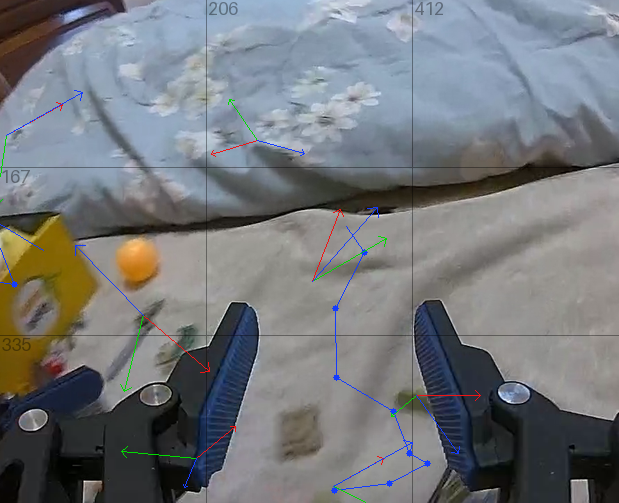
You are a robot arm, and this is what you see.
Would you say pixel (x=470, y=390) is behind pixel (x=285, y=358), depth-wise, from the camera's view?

No

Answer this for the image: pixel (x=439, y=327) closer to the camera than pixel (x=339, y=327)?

Yes

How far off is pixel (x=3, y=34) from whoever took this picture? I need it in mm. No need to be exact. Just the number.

1105

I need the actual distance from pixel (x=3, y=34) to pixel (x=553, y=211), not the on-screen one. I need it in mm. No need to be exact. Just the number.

1706

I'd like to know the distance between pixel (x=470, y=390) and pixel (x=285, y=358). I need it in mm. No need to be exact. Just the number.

204

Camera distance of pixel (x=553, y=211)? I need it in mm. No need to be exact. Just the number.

286

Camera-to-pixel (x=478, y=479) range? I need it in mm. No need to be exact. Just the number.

66

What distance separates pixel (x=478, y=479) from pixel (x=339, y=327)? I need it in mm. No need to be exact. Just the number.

215

